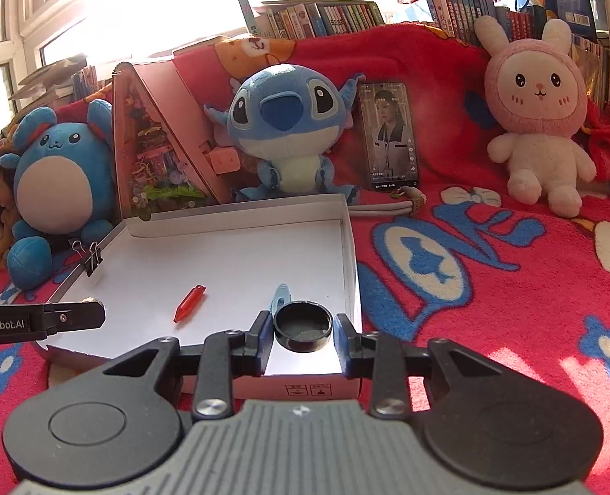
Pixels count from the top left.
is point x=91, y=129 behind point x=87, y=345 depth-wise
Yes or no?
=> Yes
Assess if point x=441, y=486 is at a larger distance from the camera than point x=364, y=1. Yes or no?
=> No
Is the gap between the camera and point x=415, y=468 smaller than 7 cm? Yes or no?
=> Yes
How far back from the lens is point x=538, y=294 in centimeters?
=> 21.5 cm
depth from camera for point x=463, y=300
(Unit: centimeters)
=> 23.0 cm
